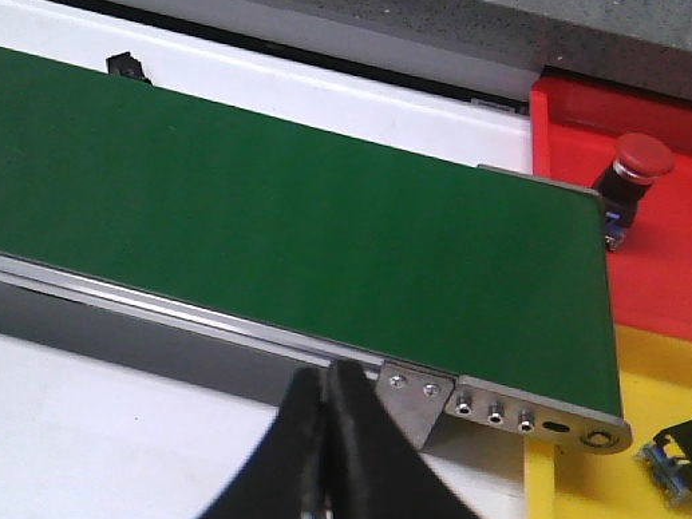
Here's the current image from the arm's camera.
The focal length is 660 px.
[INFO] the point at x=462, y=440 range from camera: 0.36 metres
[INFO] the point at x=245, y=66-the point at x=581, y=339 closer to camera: the point at x=581, y=339
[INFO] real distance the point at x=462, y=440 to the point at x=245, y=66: 0.36 metres
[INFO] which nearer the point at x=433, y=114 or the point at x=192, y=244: the point at x=192, y=244
